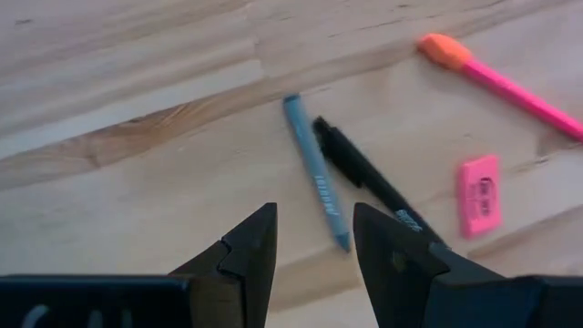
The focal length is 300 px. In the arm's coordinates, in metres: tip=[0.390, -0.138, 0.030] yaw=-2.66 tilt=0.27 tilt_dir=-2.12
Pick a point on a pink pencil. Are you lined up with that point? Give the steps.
Pink pencil: pixel (510, 84)
Going straight down, the gripper lands at: (294, 187)
Error right in the picture ≈ 0.117 m
Error up in the picture ≈ 0.052 m
Picture right, in the arm's axes = (cos(yaw), sin(yaw)) = (cos(-2.66), sin(-2.66)) = (-0.886, -0.463)
Picture up, in the arm's axes = (-sin(yaw), cos(yaw)) = (0.463, -0.886)
Move = error right × picture right + error up × picture up = 0.117 × (-0.886, -0.463) + 0.052 × (0.463, -0.886) = (-0.080, -0.100) m
New position = tip + move = (0.390, -0.138) + (-0.080, -0.100) = (0.310, -0.238) m
Length of the move = √((-0.080)² + (-0.100)²) = 0.128 m
Lined up (within 0.02 m)? 0.128 ≥ 0.02, so no
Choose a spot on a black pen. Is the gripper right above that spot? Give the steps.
Black pen: pixel (372, 185)
Going straight down, the gripper lands at: (294, 187)
Error right in the picture ≈ 0.040 m
Error up in the picture ≈ -0.001 m
Picture right, in the arm's axes = (cos(yaw), sin(yaw)) = (cos(-2.66), sin(-2.66)) = (-0.886, -0.463)
Picture up, in the arm's axes = (-sin(yaw), cos(yaw)) = (0.463, -0.886)
Move = error right × picture right + error up × picture up = 0.040 × (-0.886, -0.463) + (-0.001) × (0.463, -0.886) = (-0.036, -0.018) m
New position = tip + move = (0.390, -0.138) + (-0.036, -0.018) = (0.354, -0.156) m
Length of the move = √((-0.036)² + (-0.018)²) = 0.040 m
Lined up (within 0.02 m)? 0.040 ≥ 0.02, so no
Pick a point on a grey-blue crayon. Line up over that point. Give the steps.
Grey-blue crayon: pixel (315, 175)
Going straight down, the gripper lands at: (294, 187)
Error right in the picture ≈ 0.010 m
Error up in the picture ≈ 0.006 m
Picture right, in the arm's axes = (cos(yaw), sin(yaw)) = (cos(-2.66), sin(-2.66)) = (-0.886, -0.463)
Picture up, in the arm's axes = (-sin(yaw), cos(yaw)) = (0.463, -0.886)
Move = error right × picture right + error up × picture up = 0.010 × (-0.886, -0.463) + 0.006 × (0.463, -0.886) = (-0.006, -0.010) m
New position = tip + move = (0.390, -0.138) + (-0.006, -0.010) = (0.384, -0.148) m
Length of the move = √((-0.006)² + (-0.010)²) = 0.012 m
Lined up to begin with (within 0.02 m)? 0.012 < 0.02, so yes
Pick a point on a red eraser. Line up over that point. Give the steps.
Red eraser: pixel (478, 193)
Going straight down, the gripper lands at: (294, 187)
Error right in the picture ≈ 0.109 m
Error up in the picture ≈ -0.010 m
Picture right, in the arm's axes = (cos(yaw), sin(yaw)) = (cos(-2.66), sin(-2.66)) = (-0.886, -0.463)
Picture up, in the arm's axes = (-sin(yaw), cos(yaw)) = (0.463, -0.886)
Move = error right × picture right + error up × picture up = 0.109 × (-0.886, -0.463) + (-0.010) × (0.463, -0.886) = (-0.101, -0.042) m
New position = tip + move = (0.390, -0.138) + (-0.101, -0.042) = (0.289, -0.180) m
Length of the move = √((-0.101)² + (-0.042)²) = 0.109 m
Lined up to begin with (within 0.02 m)? 0.109 ≥ 0.02, so no
